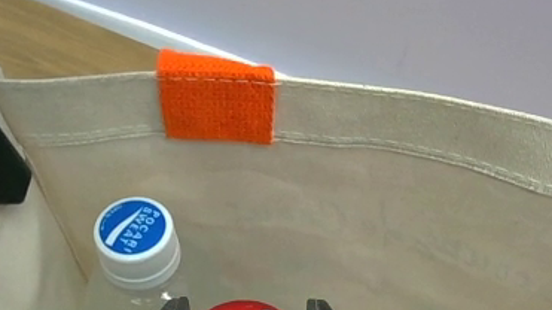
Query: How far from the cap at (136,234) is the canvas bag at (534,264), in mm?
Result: Approx. 157 mm
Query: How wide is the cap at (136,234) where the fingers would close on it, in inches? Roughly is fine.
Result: Approx. 1 in
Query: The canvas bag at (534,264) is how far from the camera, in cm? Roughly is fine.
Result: Approx. 23 cm
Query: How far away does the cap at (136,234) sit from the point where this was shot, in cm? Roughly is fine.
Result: Approx. 21 cm
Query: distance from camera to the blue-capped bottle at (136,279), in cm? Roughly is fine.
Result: Approx. 21 cm
